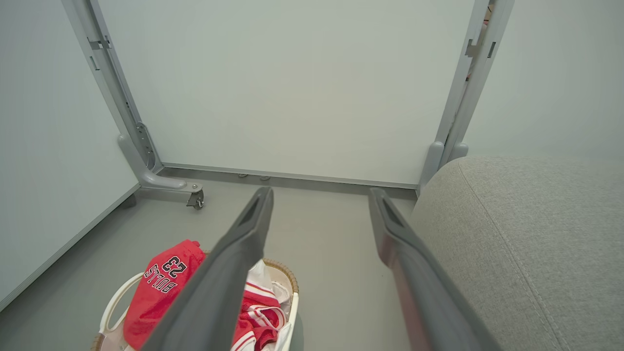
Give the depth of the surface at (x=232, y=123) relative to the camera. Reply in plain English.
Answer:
The depth at the surface at (x=232, y=123) is 77.6 centimetres.
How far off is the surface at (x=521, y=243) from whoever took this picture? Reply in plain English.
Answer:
From the lens, the surface at (x=521, y=243) is about 27.4 centimetres away.
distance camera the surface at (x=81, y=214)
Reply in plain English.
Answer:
From where the picture was taken, the surface at (x=81, y=214) is about 62.8 centimetres away.
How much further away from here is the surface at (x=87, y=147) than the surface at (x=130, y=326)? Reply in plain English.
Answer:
Measured from the camera, the surface at (x=87, y=147) sits behind the surface at (x=130, y=326) by 24.2 centimetres.
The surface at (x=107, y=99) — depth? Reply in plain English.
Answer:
Seen from the camera, the surface at (x=107, y=99) lies at a depth of 66.7 centimetres.
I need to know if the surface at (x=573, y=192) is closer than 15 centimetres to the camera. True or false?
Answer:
false
